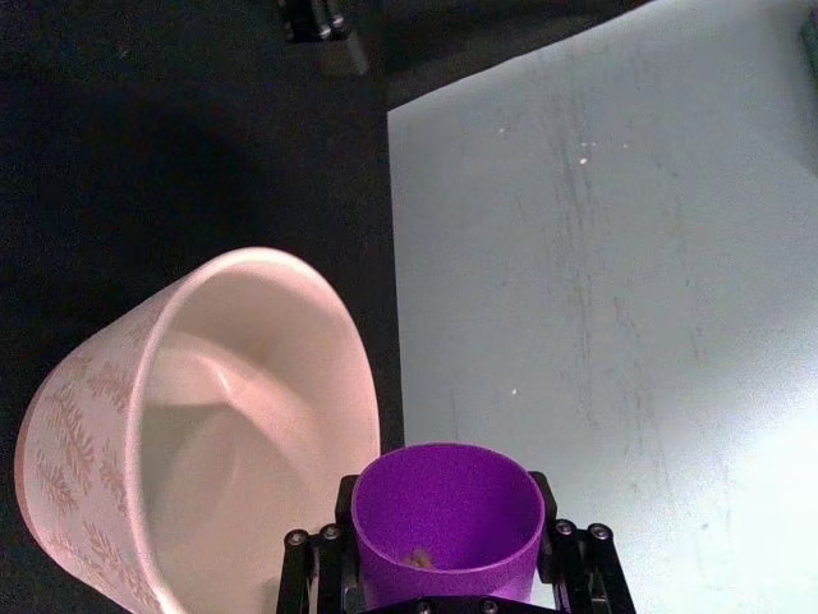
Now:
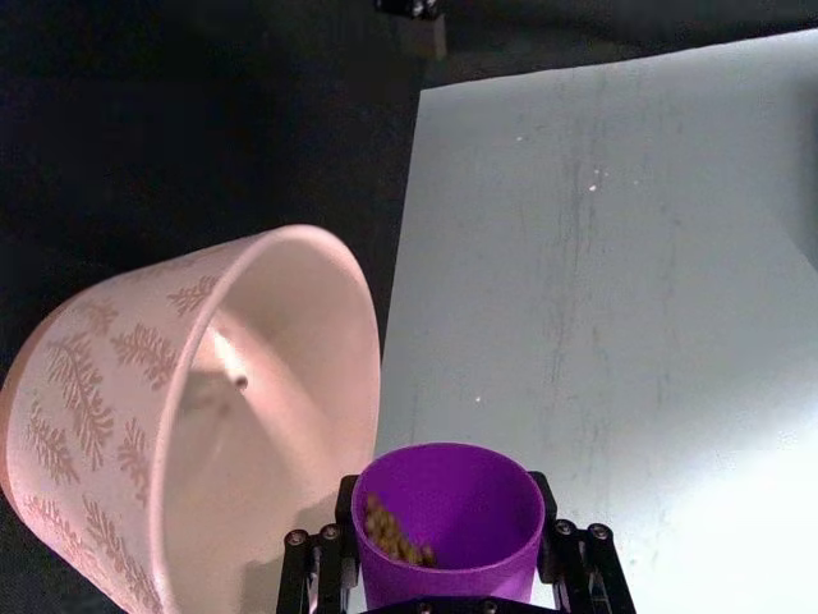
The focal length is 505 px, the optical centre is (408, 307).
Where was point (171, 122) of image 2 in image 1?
[133, 185]
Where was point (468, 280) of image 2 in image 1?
[480, 278]
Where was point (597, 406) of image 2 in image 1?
[634, 374]
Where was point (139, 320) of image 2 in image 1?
[106, 358]
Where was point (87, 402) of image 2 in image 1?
[74, 437]
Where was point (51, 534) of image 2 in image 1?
[71, 563]
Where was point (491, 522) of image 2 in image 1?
moved
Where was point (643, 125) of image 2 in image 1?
[620, 88]
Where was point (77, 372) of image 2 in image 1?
[65, 415]
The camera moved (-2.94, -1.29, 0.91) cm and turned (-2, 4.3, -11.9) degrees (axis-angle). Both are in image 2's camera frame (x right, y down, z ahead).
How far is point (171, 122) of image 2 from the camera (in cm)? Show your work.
Match in image 1: (133, 185)
Lens distortion: small
Corrected for the turn = (133, 185) rotated by (2, -4.3, 11.9) degrees = (114, 99)
Shift in x = 114 - 171 = -57 px
Pixels from centre = 114 - 408 = -294 px
Depth = (focal length * move right - pixels from centre * move ahead) / shift = (505 * (-2.94) - (-294) * 0.91) / (-57) = (-1484.7 - (-267.54)) / (-57) = -1217.16 / (-57) = 21.4 cm
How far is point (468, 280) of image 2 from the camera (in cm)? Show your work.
Match in image 1: (480, 278)
Lens distortion: small
Corrected for the turn = (480, 278) rotated by (2, -4.3, 11.9) degrees = (448, 272)
Shift in x = 448 - 468 = -20 px
Pixels from centre = 448 - 408 = 40 px
Depth = (focal length * move right - pixels from centre * move ahead) / shift = (505 * (-2.94) - 40 * 0.91) / (-20) = (-1484.7 - 36.4) / (-20) = -1521.1 / (-20) = 76.1 cm
